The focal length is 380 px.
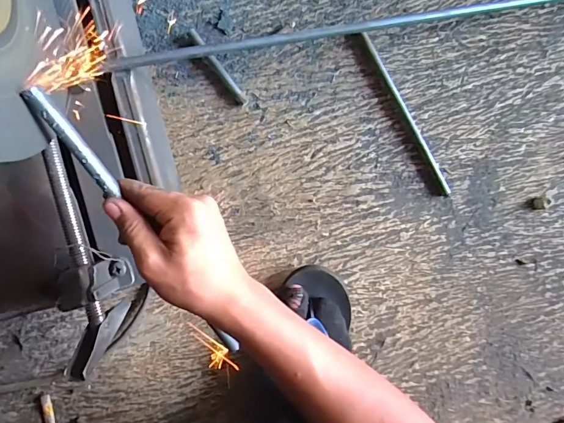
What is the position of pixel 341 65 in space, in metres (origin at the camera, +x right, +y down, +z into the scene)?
(0.079, -0.195, 0.510)

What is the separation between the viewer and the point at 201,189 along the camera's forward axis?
0.495m

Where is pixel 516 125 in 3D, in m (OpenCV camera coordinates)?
(0.327, -0.121, 0.532)

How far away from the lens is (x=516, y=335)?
53.8cm

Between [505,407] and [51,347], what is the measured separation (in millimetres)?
616

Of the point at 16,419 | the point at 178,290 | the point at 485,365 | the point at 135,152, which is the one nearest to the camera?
the point at 178,290

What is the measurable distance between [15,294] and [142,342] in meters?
0.156

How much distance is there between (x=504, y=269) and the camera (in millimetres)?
535

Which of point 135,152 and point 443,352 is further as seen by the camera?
point 443,352

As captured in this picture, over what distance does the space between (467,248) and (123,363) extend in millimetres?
486

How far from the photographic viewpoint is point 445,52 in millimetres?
520

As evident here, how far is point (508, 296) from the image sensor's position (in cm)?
53.8

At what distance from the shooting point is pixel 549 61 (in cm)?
53.3

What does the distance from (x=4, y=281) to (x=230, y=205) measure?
260 millimetres

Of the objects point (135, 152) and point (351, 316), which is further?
point (351, 316)

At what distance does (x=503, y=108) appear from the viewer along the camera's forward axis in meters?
0.529

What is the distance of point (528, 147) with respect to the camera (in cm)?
53.3

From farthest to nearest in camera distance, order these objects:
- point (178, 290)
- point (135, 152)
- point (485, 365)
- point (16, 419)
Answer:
point (485, 365) > point (16, 419) > point (135, 152) > point (178, 290)

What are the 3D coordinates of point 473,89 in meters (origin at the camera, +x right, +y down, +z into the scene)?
(0.264, -0.168, 0.525)

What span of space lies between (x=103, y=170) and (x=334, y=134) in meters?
0.316

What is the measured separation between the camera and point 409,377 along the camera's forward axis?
524 mm

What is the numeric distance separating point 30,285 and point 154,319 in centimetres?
14.7

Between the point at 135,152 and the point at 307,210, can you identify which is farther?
the point at 307,210
